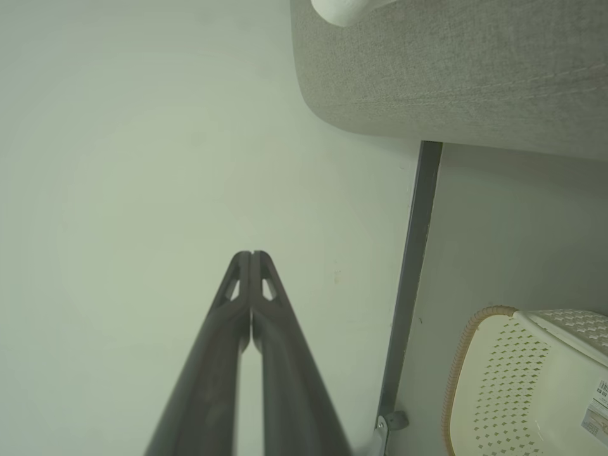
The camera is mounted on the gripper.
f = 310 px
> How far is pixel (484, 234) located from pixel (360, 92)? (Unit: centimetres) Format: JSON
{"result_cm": 42}
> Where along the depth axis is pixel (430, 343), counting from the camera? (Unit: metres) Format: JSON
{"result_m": 0.75}
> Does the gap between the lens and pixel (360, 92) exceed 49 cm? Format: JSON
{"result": false}
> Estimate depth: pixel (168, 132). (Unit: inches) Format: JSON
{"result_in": 20}
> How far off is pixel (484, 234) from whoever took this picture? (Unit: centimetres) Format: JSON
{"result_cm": 59}
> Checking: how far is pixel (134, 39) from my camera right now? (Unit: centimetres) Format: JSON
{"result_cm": 45}
